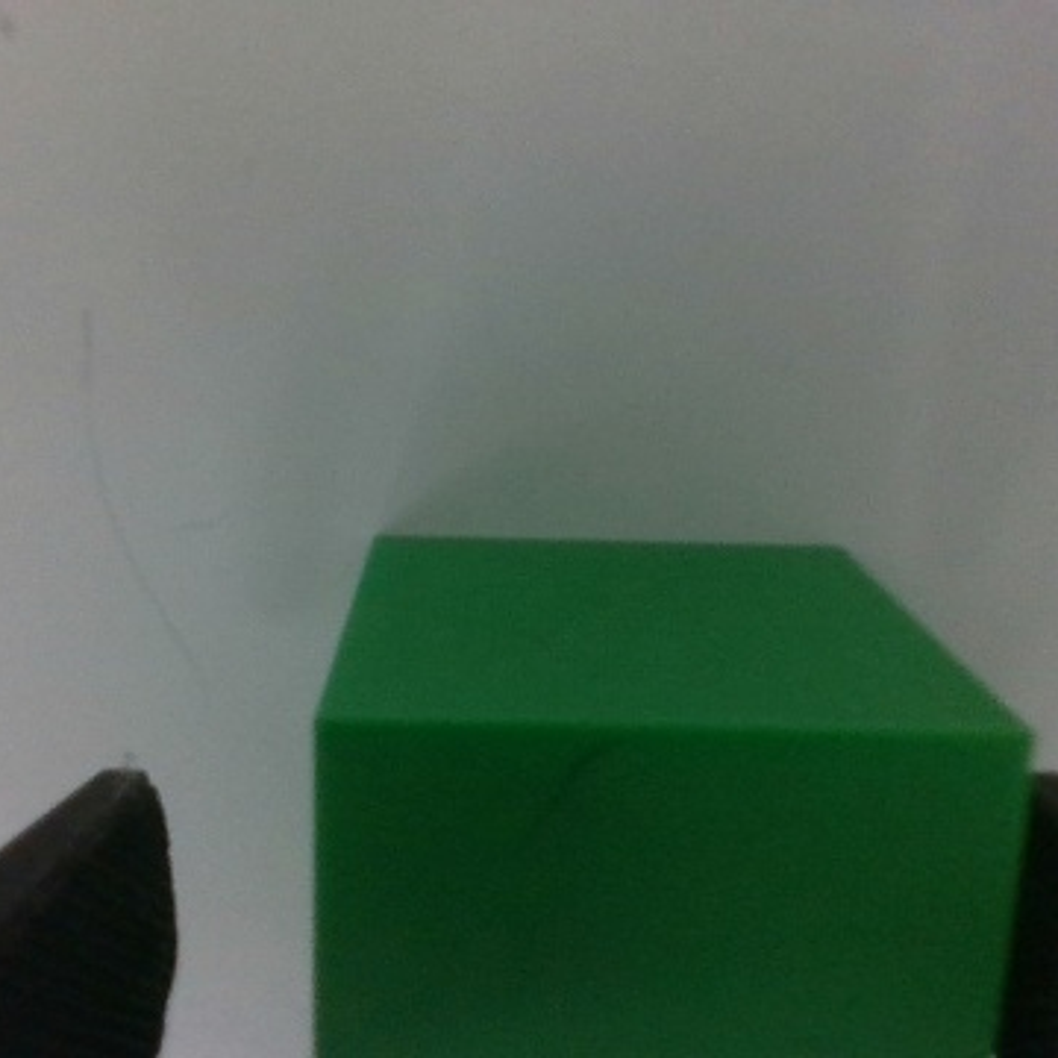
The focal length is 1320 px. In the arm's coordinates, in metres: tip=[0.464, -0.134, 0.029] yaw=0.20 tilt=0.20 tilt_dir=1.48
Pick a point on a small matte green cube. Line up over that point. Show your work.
Small matte green cube: pixel (665, 794)
Spot straight below the gripper: (565, 894)
Offset right in the picture: about 0.005 m
Offset up in the picture: about 0.017 m
Picture right, in the arm's axes = (cos(yaw), sin(yaw)) = (cos(0.20), sin(0.20)) = (0.980, 0.199)
Picture up, in the arm's axes = (-sin(yaw), cos(yaw)) = (-0.199, 0.980)
Move = offset right * picture right + offset up * picture up = 0.005 * (0.980, 0.199) + 0.017 * (-0.199, 0.980) = (0.002, 0.018) m
Target = tip + move = (0.464, -0.134) + (0.002, 0.018) = (0.466, -0.116) m
Distance to move = sqrt(0.002^2 + 0.018^2) = 0.018 m
Lined up before moving (within 0.02 m)? 0.018 < 0.02, so yes
